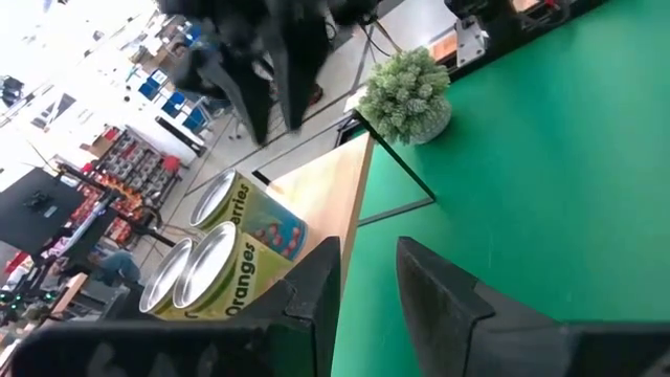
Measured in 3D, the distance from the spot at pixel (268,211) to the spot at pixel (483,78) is 438 mm.
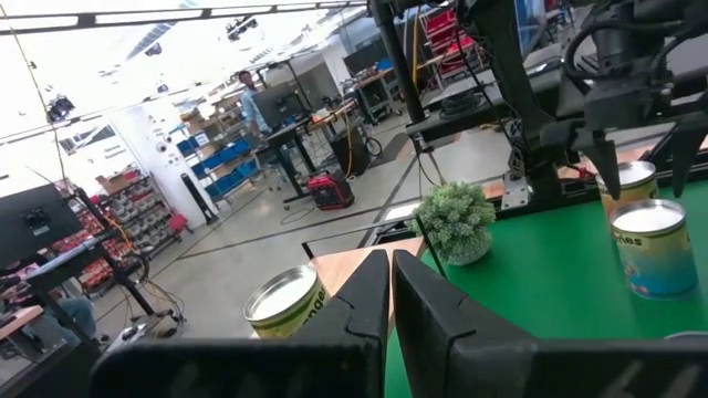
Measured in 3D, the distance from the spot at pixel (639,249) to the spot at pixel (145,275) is 3668 mm.
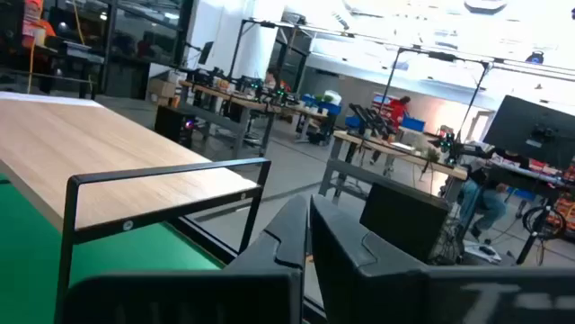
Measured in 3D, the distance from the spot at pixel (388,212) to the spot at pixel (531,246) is 1437 mm.
